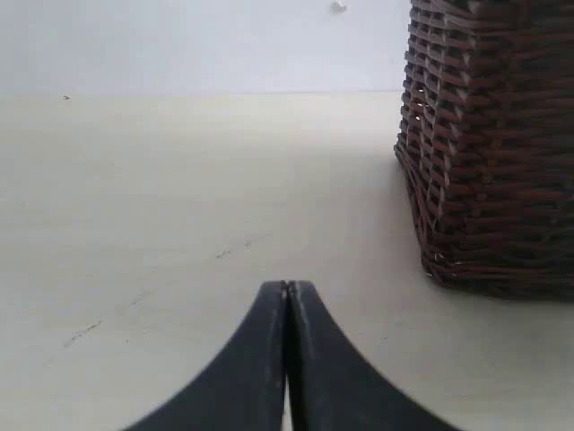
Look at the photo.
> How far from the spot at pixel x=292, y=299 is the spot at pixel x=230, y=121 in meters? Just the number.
0.465
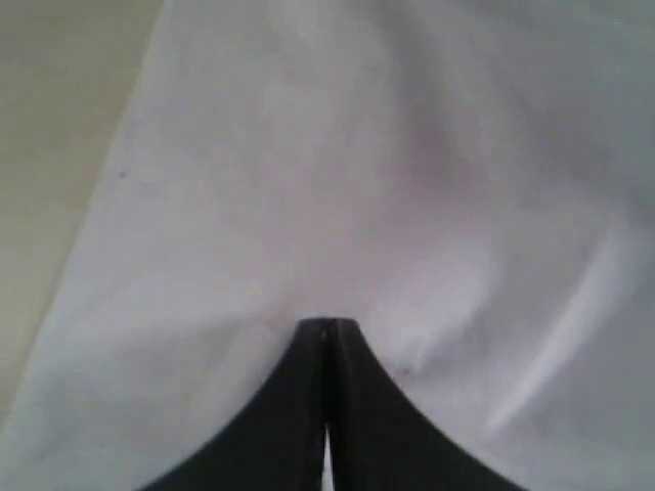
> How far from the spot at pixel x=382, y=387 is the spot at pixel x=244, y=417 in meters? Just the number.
0.024
